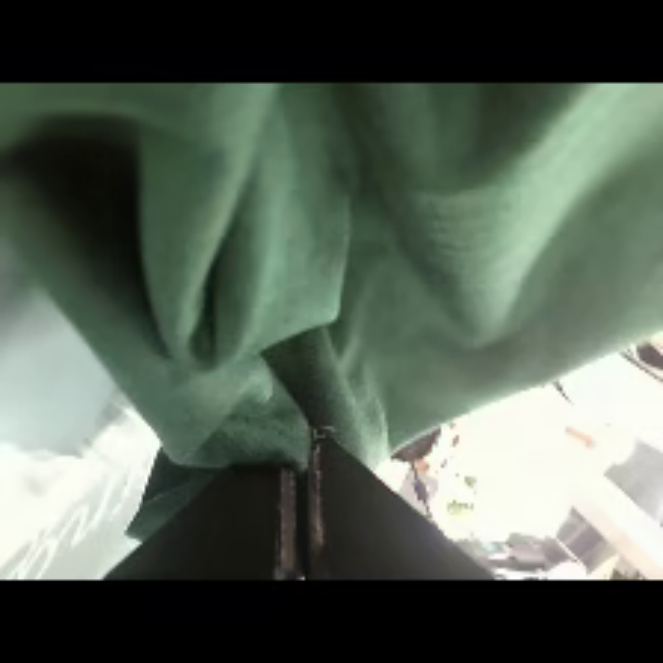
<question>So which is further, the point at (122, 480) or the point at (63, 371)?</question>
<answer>point at (122, 480)</answer>
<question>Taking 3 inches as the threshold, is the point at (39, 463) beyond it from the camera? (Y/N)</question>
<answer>Y</answer>
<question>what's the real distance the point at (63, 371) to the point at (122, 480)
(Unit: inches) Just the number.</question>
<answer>2.7</answer>
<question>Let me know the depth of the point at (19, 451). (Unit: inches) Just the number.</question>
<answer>5.9</answer>
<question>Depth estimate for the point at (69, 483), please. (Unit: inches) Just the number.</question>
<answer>7.0</answer>
